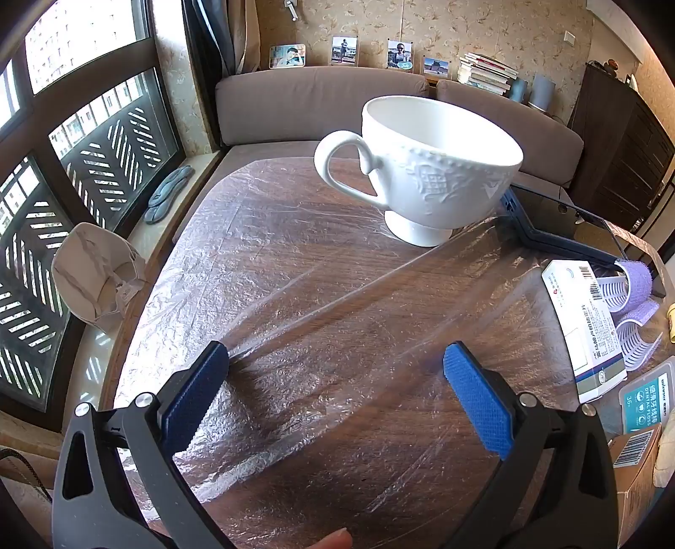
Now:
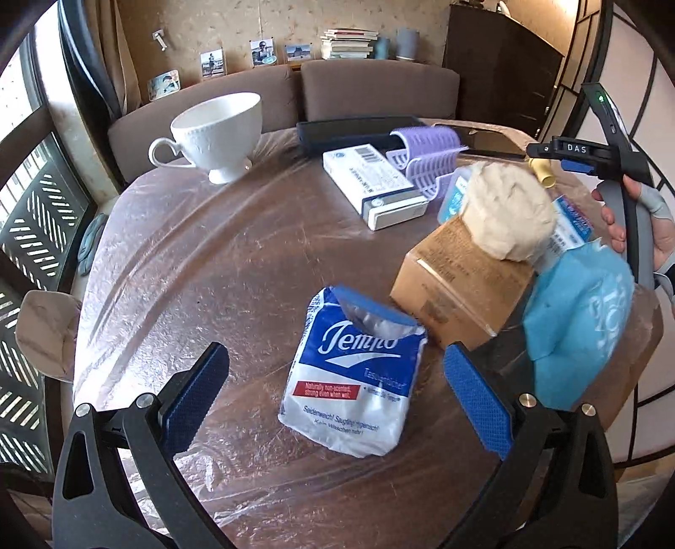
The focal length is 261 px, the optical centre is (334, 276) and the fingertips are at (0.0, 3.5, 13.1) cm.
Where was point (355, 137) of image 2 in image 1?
[576, 244]
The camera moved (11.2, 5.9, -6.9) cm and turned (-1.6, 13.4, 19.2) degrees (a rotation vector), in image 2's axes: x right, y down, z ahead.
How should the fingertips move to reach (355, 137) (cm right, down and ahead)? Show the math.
Same point in image 1: (576, 244)
Lens distortion: too large to triangulate
Depth by eye ≈ 24.1 cm
Right of the camera ≈ 2.3 cm
Down from the camera ≈ -14.4 cm
Offset = (right, down, depth) − fingertips = (2.3, -14.4, 24.1) − (0.0, 3.5, 13.1) = (2.3, -17.9, 11.0) cm
Between the fingers? no
